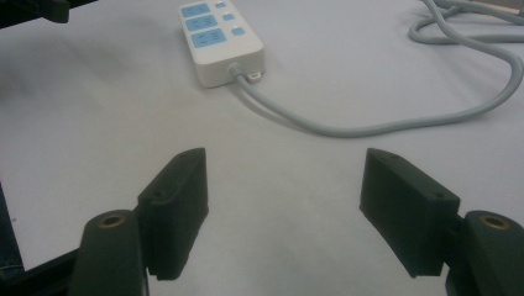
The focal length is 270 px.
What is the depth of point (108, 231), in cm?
6.1
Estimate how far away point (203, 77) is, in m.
0.258
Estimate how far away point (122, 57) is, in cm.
31.8
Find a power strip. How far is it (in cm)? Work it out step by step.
Position in the image: (224, 43)
Edges: (191, 52), (254, 32)
Size in the image = sqrt((254 - 191)^2 + (52 - 32)^2) = 66 px
Real size ≈ 6.6 cm
Distance from the camera = focal length * real size / size in the image = 270 * 6.6 / 66 = 27.0 cm
